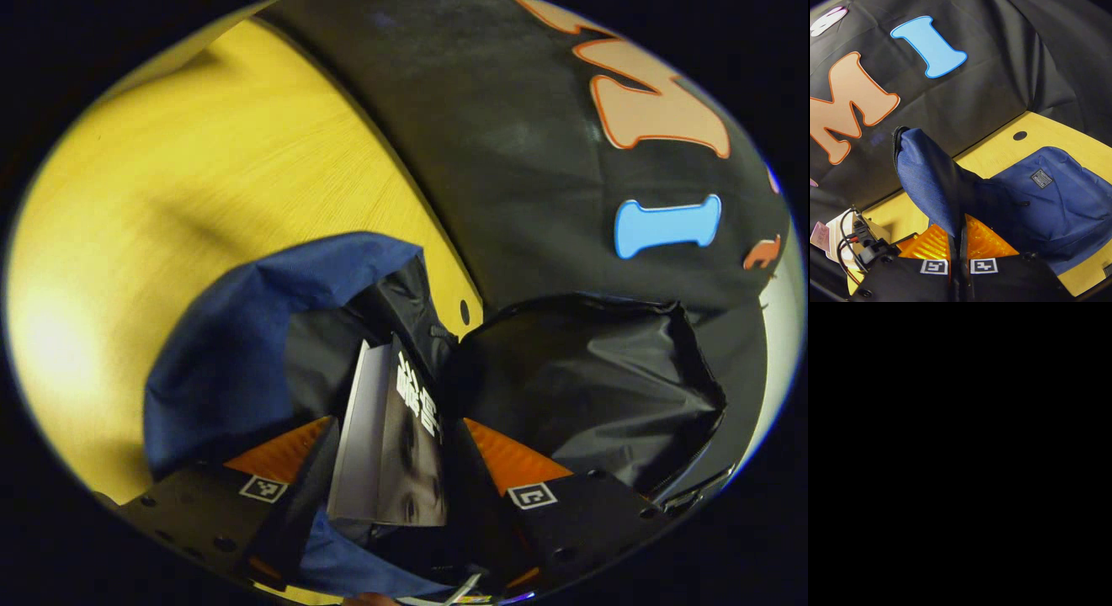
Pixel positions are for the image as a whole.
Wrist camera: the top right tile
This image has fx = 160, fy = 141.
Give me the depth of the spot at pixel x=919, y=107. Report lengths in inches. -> 18.2 inches
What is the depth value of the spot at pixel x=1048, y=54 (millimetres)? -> 450 millimetres
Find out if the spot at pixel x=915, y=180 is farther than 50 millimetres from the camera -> Yes
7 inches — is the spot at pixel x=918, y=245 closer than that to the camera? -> Yes
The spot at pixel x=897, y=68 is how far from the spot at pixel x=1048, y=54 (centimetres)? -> 60.2 centimetres
